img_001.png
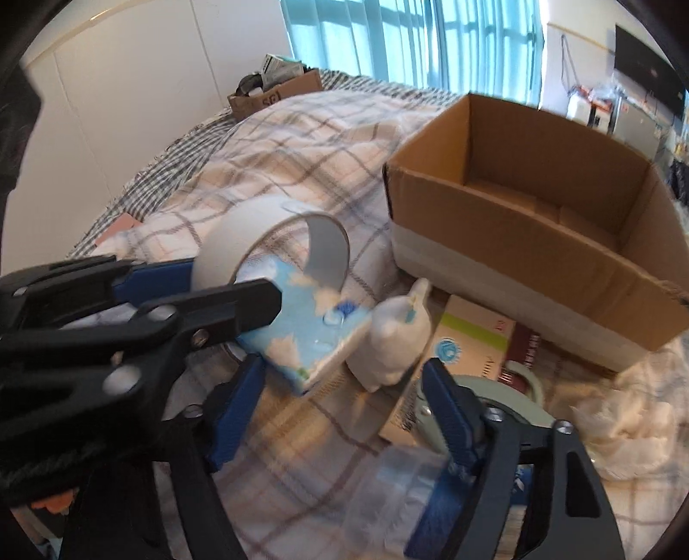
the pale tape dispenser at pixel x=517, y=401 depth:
11.4 centimetres
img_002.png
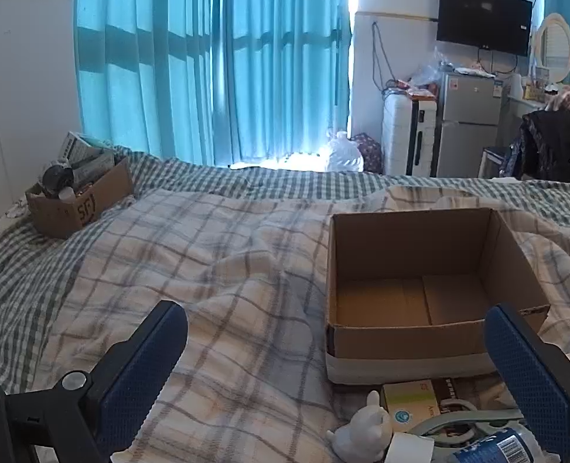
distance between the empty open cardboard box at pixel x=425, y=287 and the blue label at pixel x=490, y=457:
28.9 centimetres
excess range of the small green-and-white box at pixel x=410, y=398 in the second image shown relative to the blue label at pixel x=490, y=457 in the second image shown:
11.5 centimetres
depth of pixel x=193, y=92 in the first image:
49.0 centimetres
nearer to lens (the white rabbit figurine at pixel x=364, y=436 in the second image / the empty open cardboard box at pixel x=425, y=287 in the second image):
the white rabbit figurine
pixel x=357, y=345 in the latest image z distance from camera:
30.6 centimetres
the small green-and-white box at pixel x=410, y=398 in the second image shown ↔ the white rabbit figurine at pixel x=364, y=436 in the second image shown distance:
7.1 centimetres
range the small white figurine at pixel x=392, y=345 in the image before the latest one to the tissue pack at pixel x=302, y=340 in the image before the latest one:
4.9 centimetres
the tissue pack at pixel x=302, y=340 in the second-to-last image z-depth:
10.5 centimetres
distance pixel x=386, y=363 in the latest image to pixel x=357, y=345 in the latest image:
4.0 centimetres
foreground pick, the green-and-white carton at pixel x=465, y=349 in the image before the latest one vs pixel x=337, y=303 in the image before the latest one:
pixel x=337, y=303 in the image before the latest one
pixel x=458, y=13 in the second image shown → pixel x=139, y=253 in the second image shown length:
240.5 centimetres
